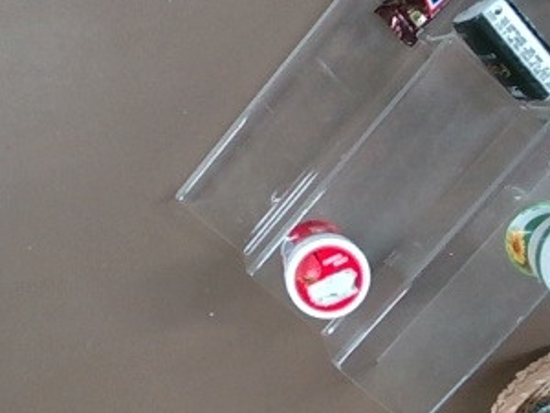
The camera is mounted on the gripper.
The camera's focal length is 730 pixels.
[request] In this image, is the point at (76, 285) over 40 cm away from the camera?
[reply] yes
